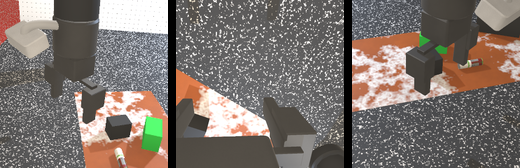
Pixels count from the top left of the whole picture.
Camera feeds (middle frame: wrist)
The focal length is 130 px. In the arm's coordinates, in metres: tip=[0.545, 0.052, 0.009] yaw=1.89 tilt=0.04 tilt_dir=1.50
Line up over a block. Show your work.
Block: at (197, 127)
Where the gripper would land: (229, 86)
Error right in the image: about -0.053 m
Error up in the image: about -0.056 m
Image right, in the arm's axes = (cos(yaw), sin(yaw)) = (cos(1.89), sin(1.89)) = (-0.314, 0.949)
Image up, in the arm's axes = (-sin(yaw), cos(yaw)) = (-0.949, -0.314)
Move = error right * image right + error up * image up = -0.053 * (-0.314, 0.949) + (-0.056) * (-0.949, -0.314) = (0.070, -0.033) m
Target = tip + move = (0.545, 0.052) + (0.070, -0.033) = (0.615, 0.019) m
Distance to move = sqrt(0.070^2 + (-0.033)^2) = 0.077 m
Lined up before moving (within 0.02 m)? 0.077 >= 0.02, so no
